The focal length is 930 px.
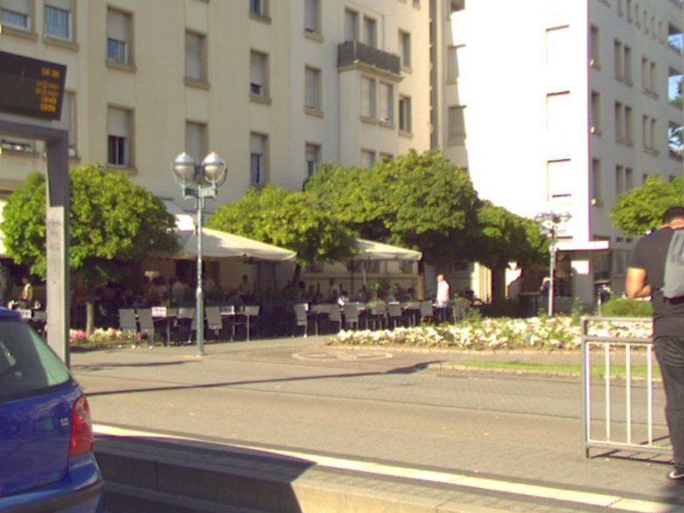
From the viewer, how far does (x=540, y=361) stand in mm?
16914

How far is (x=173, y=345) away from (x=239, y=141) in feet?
50.4

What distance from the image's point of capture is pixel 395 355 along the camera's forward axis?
18.3 m

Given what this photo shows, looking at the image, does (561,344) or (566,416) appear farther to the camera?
(561,344)

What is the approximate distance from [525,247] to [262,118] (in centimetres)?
1149

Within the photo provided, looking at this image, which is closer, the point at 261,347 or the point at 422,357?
the point at 422,357

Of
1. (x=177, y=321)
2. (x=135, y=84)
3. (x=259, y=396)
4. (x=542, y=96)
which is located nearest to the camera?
(x=259, y=396)

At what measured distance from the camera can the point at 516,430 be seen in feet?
26.6

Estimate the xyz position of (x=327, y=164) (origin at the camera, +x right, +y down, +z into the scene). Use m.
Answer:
(-0.72, -3.99, 42.04)

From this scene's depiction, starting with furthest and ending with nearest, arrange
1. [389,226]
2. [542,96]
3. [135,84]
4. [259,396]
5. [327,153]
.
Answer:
[542,96] > [327,153] > [389,226] > [135,84] > [259,396]

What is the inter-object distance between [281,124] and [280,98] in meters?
1.07

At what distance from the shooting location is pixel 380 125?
145 ft

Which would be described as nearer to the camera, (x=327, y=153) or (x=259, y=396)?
(x=259, y=396)

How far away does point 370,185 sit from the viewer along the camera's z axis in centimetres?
3496

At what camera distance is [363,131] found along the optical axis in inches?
1697

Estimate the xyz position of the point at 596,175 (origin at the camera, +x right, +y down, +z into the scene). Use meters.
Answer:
(12.60, -3.94, 49.43)

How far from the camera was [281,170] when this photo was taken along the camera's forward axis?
128ft

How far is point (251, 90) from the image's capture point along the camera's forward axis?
3851cm

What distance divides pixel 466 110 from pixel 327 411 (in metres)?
43.6

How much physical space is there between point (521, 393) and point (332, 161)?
31.2 metres

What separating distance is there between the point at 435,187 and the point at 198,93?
941 cm

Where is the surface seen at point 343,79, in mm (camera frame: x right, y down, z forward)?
(7, -7789, 42799)

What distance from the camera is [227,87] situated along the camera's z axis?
36.2 m
